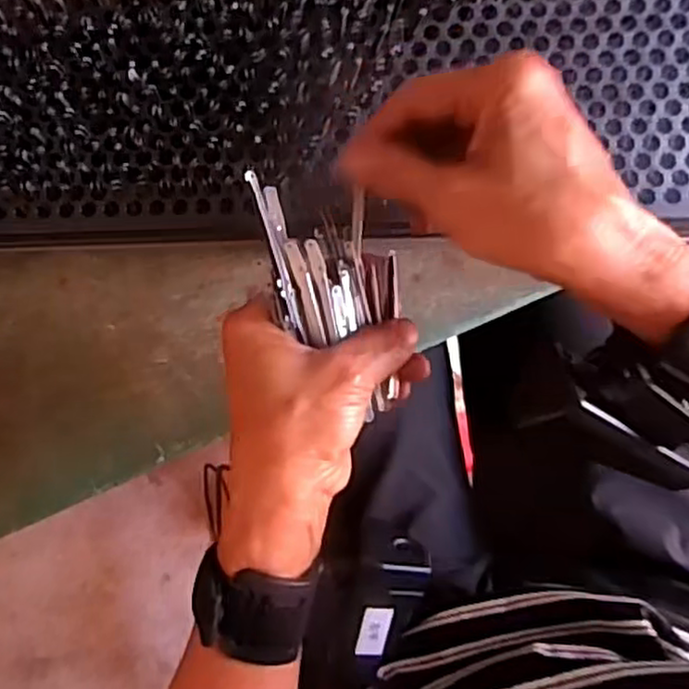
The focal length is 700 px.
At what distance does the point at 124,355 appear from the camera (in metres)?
0.41

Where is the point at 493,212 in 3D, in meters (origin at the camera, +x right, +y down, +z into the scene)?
(0.050, -0.049, 0.265)

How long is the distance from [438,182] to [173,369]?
21.1 centimetres

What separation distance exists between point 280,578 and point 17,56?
0.28m

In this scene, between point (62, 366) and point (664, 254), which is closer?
point (664, 254)

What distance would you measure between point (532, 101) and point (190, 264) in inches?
8.84

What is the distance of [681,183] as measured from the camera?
1.224 ft

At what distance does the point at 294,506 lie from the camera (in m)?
0.28

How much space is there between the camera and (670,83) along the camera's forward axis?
1.223 ft

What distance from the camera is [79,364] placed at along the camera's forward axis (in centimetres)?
40.0

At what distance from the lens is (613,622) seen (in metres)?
0.41

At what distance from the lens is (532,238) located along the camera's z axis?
26.4cm

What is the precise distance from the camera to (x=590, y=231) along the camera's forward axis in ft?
0.86

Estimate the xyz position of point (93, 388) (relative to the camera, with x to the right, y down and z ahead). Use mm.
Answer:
(-152, 26, 401)

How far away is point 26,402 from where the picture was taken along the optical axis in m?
0.39

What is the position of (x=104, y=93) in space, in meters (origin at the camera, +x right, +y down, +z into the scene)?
(-0.121, -0.127, 0.324)

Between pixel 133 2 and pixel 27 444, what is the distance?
259 mm

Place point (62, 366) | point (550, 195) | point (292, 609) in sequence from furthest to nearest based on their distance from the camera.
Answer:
point (62, 366) → point (292, 609) → point (550, 195)

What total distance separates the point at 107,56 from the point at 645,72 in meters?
0.27

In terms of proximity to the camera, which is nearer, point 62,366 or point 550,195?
point 550,195

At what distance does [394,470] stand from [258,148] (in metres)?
0.23

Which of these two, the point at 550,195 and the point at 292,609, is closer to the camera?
the point at 550,195

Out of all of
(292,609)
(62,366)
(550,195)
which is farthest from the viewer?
(62,366)
